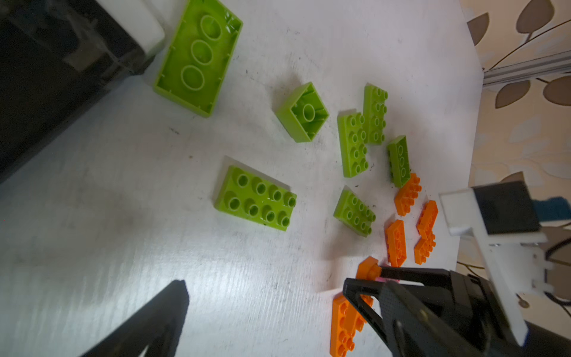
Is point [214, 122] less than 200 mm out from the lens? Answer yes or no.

yes

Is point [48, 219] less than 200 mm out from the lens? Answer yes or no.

yes

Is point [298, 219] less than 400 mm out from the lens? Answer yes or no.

yes

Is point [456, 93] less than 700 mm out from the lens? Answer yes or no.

yes

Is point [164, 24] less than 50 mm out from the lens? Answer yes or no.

no

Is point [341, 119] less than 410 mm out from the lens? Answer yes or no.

yes

